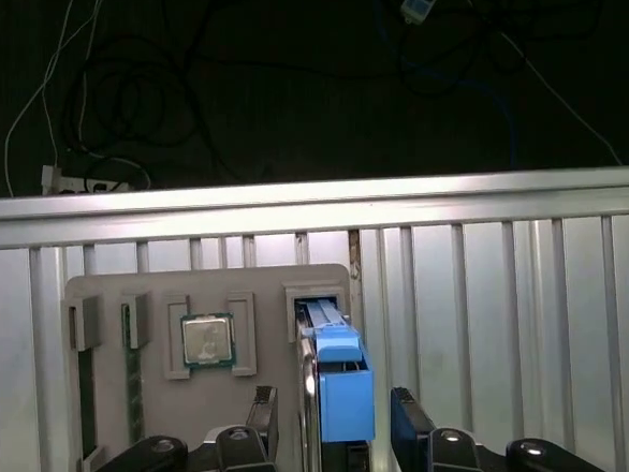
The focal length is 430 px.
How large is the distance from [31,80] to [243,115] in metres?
0.584

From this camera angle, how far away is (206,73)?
3.745 ft

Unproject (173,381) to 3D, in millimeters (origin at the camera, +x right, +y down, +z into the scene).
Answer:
(-103, 106, 305)

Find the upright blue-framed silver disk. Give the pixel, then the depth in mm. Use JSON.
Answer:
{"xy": [346, 368], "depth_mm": 165}

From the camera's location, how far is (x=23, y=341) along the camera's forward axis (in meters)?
0.306

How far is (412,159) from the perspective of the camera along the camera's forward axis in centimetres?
117.6

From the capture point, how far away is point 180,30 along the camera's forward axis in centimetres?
113.8

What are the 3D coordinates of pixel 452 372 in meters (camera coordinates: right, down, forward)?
(0.106, 0.105, 0.326)

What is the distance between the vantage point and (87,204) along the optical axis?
311 mm

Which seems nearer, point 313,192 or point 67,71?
point 313,192

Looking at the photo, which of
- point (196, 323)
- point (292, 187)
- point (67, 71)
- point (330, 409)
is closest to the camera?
point (330, 409)

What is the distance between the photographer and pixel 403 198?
32.7 cm

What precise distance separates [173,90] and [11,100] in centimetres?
44.3

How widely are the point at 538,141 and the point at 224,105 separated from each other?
876 millimetres

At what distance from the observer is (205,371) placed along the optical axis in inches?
12.04

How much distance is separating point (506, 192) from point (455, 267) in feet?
0.230

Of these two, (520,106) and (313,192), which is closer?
(313,192)

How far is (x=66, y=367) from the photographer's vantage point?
0.308 m
